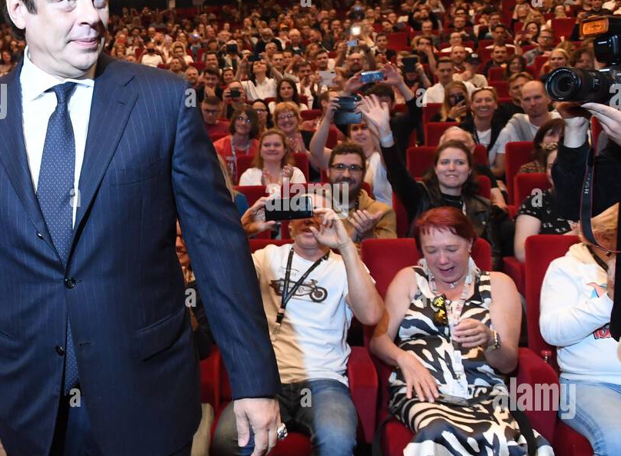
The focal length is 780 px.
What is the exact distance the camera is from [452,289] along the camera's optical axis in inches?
90.8

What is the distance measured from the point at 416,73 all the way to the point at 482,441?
3.29 metres

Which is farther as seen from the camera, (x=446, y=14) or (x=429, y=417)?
(x=446, y=14)

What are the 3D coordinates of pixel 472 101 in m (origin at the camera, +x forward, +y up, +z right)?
(4.62, 0.75, 0.96)

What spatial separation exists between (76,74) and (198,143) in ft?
0.66

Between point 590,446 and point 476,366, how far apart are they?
36 centimetres

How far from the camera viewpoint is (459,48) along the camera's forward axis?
622 centimetres

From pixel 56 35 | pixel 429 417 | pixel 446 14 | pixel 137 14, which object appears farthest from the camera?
pixel 137 14

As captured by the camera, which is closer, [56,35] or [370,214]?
[56,35]

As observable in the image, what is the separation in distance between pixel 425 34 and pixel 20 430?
7.71 metres

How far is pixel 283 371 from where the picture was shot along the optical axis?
2285 millimetres

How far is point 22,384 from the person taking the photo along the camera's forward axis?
1129 millimetres

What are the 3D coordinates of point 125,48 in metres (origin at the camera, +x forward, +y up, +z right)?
(9.08, 2.09, -2.16)

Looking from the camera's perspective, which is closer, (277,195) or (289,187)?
(277,195)

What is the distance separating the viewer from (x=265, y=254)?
2452 mm

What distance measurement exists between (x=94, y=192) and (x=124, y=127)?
10cm

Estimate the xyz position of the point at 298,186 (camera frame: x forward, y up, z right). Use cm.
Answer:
(355, 19, -5)

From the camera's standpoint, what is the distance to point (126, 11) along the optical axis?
41.3 ft

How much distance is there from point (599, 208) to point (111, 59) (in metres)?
0.97

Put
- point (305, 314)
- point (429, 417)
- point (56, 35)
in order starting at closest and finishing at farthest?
1. point (56, 35)
2. point (429, 417)
3. point (305, 314)

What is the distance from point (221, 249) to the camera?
1.13 meters

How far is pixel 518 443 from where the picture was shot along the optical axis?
192 centimetres

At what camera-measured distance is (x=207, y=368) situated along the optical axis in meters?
2.26
